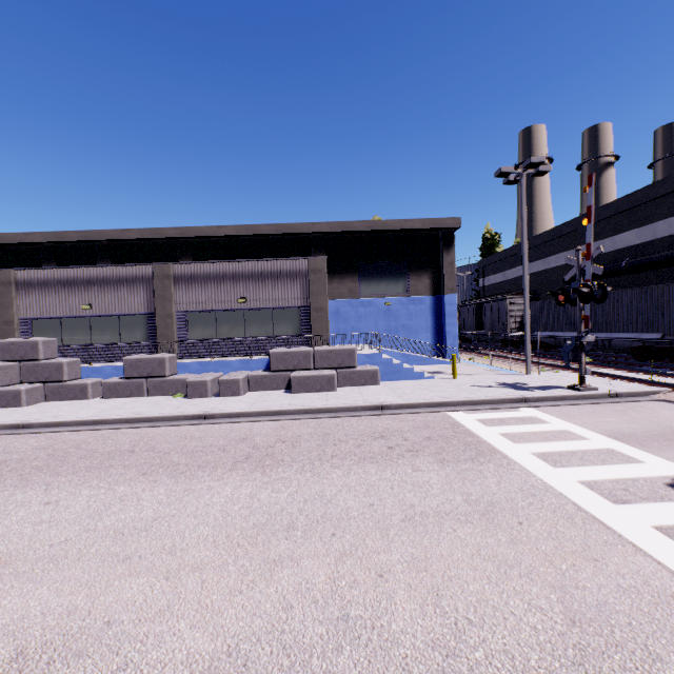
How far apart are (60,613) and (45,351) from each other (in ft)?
50.7

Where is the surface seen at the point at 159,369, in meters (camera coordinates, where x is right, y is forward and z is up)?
(-7.94, 15.09, -1.44)

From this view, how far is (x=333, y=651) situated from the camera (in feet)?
10.1

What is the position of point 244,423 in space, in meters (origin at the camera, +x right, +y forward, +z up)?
(-2.97, 10.88, -2.80)

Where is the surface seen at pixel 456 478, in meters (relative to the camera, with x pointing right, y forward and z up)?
(2.26, 6.38, -2.68)

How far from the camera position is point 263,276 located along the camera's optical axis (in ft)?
58.4

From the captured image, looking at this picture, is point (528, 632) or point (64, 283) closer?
point (528, 632)

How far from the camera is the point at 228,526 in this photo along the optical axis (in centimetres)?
514

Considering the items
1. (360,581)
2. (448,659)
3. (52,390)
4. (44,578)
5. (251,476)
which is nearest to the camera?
(448,659)

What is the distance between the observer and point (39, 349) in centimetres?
1488

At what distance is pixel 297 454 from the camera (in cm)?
799

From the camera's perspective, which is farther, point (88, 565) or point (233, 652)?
point (88, 565)

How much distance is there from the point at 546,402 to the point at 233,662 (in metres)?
11.8

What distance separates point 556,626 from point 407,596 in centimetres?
141

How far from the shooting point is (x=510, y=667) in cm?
286

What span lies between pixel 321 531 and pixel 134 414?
9.67 m

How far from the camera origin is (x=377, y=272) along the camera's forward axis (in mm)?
26406

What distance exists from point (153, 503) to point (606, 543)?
6.90m

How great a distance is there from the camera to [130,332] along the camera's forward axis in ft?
58.3

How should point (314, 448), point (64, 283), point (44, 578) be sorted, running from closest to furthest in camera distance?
point (44, 578)
point (314, 448)
point (64, 283)

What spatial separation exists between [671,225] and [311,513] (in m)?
27.3

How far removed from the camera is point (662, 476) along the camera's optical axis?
6.10 metres

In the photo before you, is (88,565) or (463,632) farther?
(88,565)
